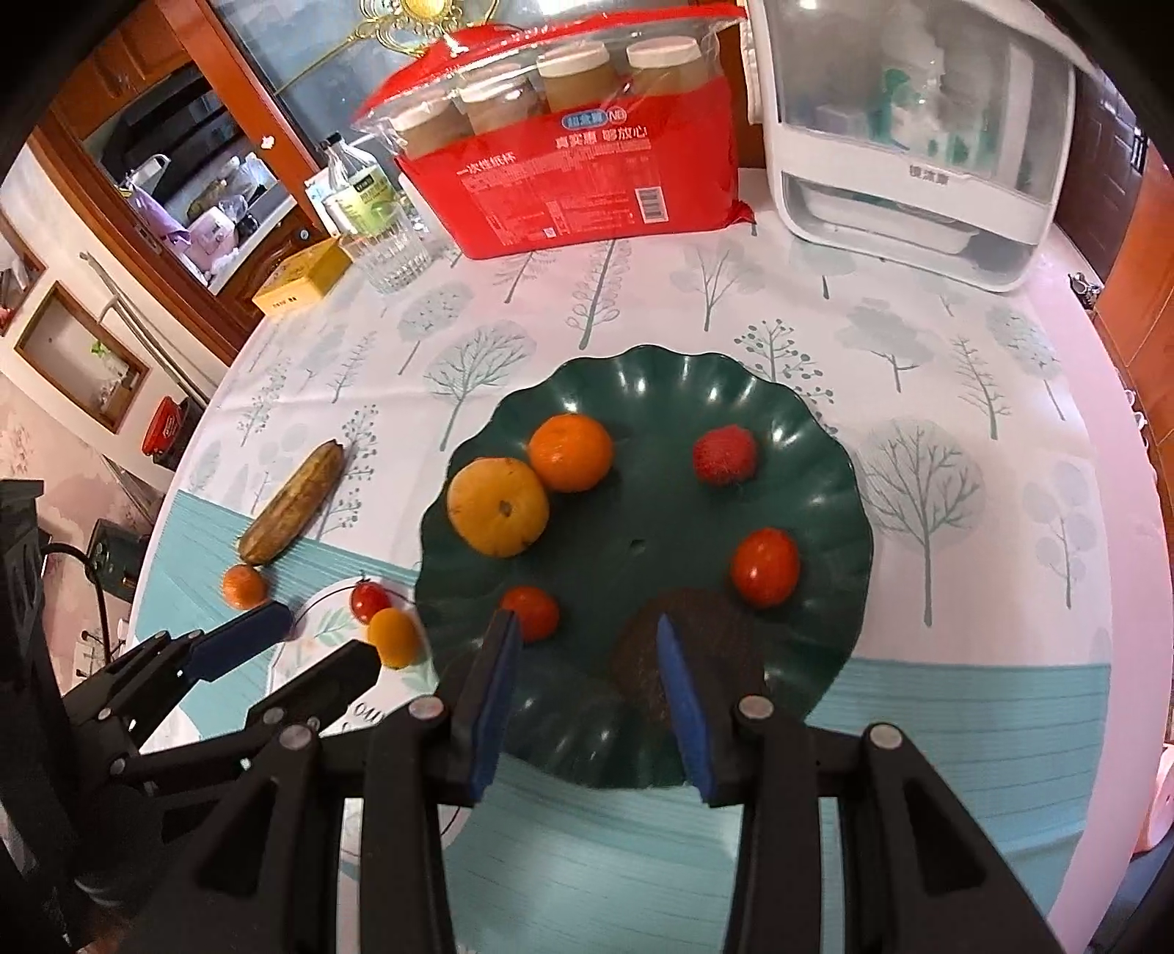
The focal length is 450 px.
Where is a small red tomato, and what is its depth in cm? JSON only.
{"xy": [764, 568], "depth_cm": 18.9}
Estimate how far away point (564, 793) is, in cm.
19.6
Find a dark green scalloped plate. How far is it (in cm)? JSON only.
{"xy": [650, 531], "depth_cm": 23.6}
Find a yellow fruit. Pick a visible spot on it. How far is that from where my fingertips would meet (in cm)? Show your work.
Where the fingertips would meet: at (592, 628), depth ≈ 12.9 cm
Yellow fruit: at (499, 508), depth ≈ 21.8 cm
Forward = object depth − fingertip depth = 21.8 − 12.9 = 8.9 cm
Right of the fingertips ≈ -4.5 cm
Down from the fingertips ≈ -3.5 cm
Straight-line distance = √(forward² + right² + down²) = √(8.9² + (-4.5)² + (-3.5)²) = 10.6 cm
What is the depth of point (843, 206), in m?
0.263
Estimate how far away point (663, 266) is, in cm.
33.6
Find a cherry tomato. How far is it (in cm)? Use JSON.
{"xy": [368, 597], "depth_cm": 25.3}
